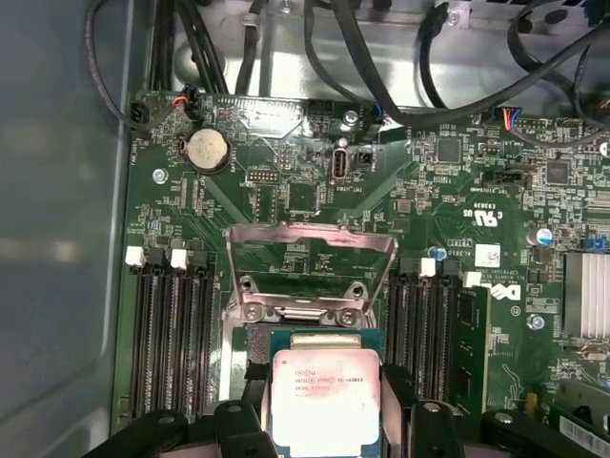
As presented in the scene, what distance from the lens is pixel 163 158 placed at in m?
0.193

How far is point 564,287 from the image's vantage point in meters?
0.196

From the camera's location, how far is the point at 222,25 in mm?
213

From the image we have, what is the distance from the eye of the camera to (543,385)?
0.636ft

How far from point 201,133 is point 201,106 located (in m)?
0.016

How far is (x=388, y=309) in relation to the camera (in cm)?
19.2

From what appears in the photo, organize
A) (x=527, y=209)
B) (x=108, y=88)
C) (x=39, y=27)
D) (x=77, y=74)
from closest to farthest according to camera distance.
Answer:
(x=39, y=27) < (x=77, y=74) < (x=108, y=88) < (x=527, y=209)

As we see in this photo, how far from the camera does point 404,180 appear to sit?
0.643ft

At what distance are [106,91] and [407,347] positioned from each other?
182mm

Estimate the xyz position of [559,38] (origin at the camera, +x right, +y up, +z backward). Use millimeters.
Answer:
(148, 114, -217)

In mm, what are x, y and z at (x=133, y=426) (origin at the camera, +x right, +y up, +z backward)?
(-46, -52, -101)

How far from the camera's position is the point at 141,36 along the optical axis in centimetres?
20.1

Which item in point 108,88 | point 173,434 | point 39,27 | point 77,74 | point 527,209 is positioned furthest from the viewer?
point 527,209

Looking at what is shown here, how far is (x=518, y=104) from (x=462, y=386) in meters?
0.157

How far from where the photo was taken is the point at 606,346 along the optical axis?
195mm

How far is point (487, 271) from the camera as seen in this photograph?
195mm

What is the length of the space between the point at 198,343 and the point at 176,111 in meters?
0.119

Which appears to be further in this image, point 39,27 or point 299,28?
point 299,28

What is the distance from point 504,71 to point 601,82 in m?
0.054

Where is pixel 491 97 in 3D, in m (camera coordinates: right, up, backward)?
(0.095, 0.069, -0.189)

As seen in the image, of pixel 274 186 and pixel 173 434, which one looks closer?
pixel 173 434

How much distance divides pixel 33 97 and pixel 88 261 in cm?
7.0

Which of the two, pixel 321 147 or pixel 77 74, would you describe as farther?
pixel 321 147
